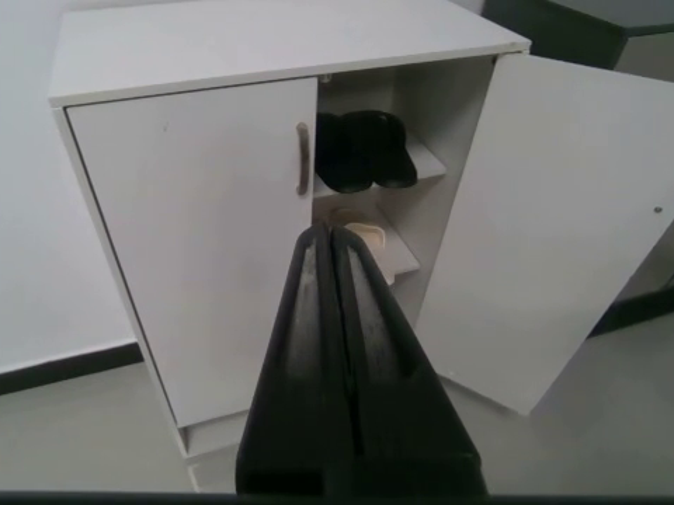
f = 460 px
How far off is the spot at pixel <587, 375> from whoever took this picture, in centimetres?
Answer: 116.5 cm.
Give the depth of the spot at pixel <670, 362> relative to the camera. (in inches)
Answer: Looks like 48.3 in.
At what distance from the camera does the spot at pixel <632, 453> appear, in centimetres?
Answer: About 103.7 cm.
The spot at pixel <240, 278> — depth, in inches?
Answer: I'd say 23.7 in.
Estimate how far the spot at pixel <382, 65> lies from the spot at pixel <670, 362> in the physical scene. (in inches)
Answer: About 46.5 in.
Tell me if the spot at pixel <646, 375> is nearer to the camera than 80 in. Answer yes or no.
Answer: Yes
